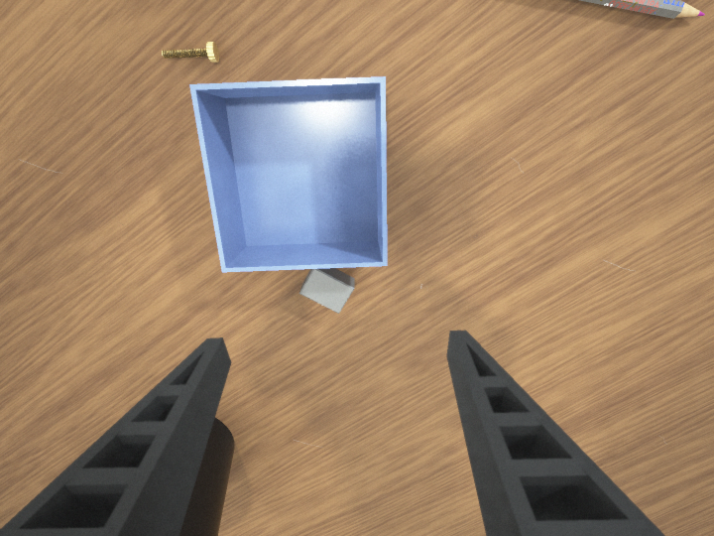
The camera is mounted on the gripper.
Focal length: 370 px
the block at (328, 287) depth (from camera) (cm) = 22.9
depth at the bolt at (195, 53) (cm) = 19.6
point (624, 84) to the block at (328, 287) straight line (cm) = 20.5
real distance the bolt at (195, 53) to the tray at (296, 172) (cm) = 7.9
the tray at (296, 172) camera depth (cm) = 22.0
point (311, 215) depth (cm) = 22.9
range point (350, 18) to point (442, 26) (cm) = 5.0
